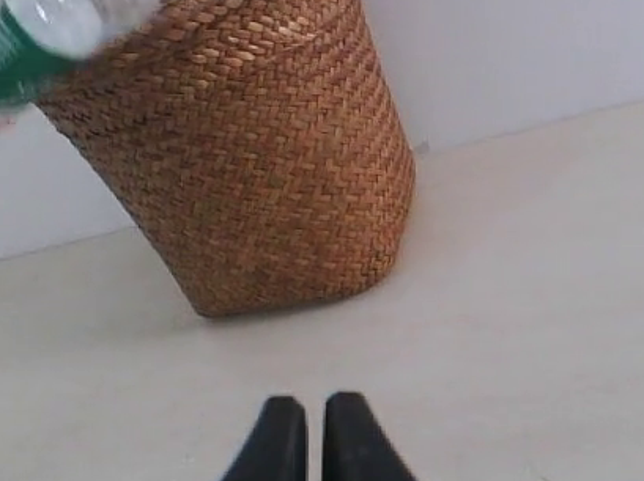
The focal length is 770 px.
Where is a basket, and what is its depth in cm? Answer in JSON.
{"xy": [240, 126], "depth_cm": 45.6}
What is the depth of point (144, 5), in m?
0.395
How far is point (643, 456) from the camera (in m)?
0.344
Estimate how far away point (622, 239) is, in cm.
47.7
